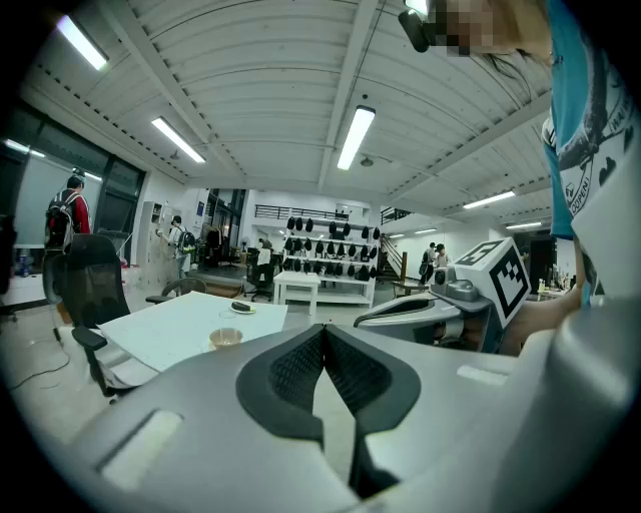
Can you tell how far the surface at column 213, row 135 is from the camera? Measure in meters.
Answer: Estimated at 1.75 metres.
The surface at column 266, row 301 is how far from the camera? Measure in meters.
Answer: 2.99 metres.
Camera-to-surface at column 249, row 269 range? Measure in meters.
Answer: The surface at column 249, row 269 sits about 3.04 metres away.
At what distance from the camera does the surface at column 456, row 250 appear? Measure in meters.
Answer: Estimated at 3.90 metres.
